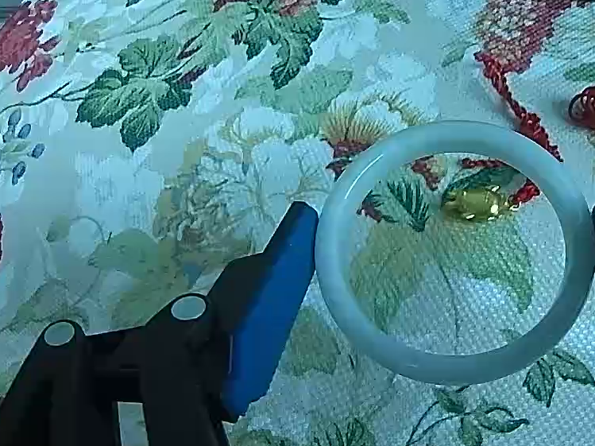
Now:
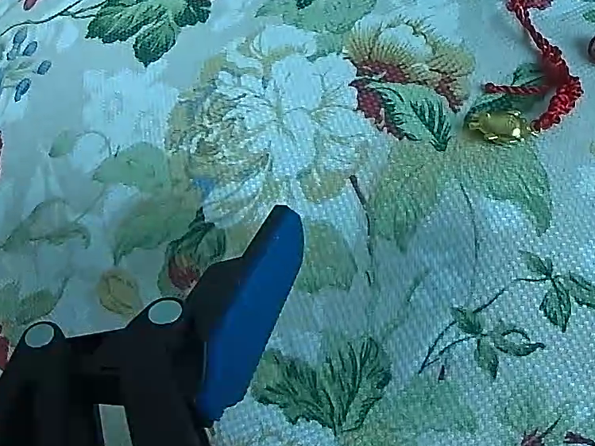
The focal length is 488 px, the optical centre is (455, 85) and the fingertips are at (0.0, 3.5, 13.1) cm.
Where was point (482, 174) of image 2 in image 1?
[461, 253]
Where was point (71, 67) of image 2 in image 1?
[63, 151]
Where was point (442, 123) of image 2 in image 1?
[420, 203]
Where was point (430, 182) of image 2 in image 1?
[409, 264]
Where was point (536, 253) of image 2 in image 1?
[518, 330]
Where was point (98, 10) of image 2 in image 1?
[87, 93]
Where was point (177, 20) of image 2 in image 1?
[160, 103]
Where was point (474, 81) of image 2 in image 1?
[451, 156]
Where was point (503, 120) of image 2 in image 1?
[480, 197]
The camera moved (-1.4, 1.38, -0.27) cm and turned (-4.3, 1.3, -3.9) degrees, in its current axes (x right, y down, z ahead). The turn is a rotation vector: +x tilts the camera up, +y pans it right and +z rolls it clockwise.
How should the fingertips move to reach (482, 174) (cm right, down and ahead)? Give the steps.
Same point in image 1: (461, 253)
Lens distortion: small
Without the rotation = (461, 253) rotated by (4.3, -1.3, 3.9) degrees = (440, 213)
Disparity in x = 440 - 482 = -42 px
Pixels from centre = 440 - 455 = -15 px
Depth = (focal length × move right - pixels from centre × move ahead) / disparity = (488 × (-1.4) - (-15) × (-0.27)) / (-42) = (-683.2 - 4.05) / (-42) = -687.25 / (-42) = 16.4 cm
Right of the camera = (x - centre x) × depth / focal length = (482 - 455) × 16.4 / 488 = 0.9 cm
Down from the camera = (y - centre y) × depth / focal length = (174 - 85) × 16.4 / 488 = 3.0 cm
Offset = (right, down, depth) - fingertips = (0.9, 3.0, 16.4) - (0.0, 3.5, 13.1) = (0.9, -0.5, 3.3) cm
Between the fingers? no
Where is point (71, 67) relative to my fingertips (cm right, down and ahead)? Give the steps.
Same point in image 1: (63, 151)
Lens distortion: too large to triangulate
Depth ≈ 17.5 cm
Right of the camera ≈ -18.0 cm
Down from the camera ≈ -0.8 cm
Offset = (right, down, depth) - fingertips = (-18.0, -0.8, 17.5) - (0.0, 3.5, 13.1) = (-18.0, -4.3, 4.4) cm
Between the fingers? no
